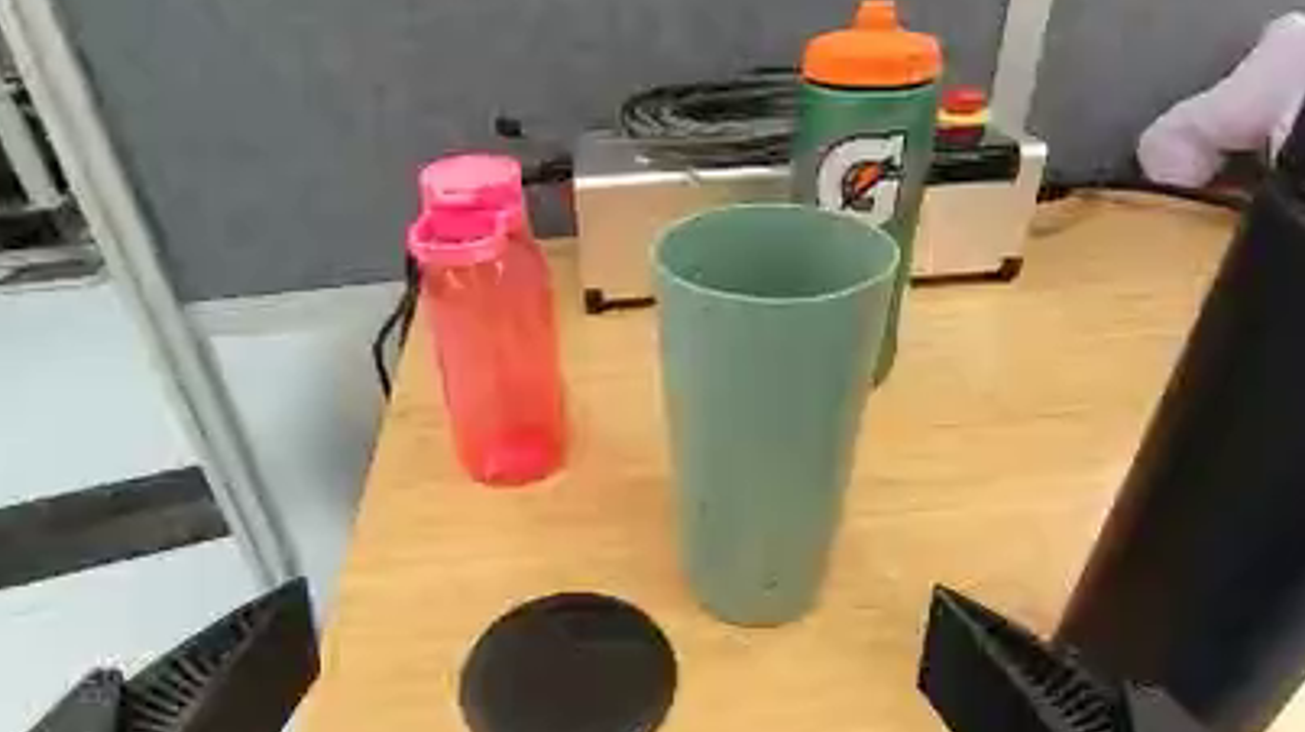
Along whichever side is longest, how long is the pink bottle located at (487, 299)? 177 millimetres.
